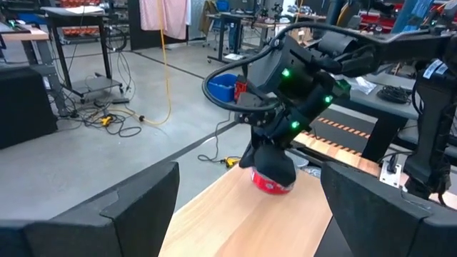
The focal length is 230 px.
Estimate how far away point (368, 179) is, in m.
0.084
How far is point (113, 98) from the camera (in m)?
2.874
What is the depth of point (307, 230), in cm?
35.4
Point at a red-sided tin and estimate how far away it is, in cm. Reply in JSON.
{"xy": [267, 188], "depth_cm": 41.1}
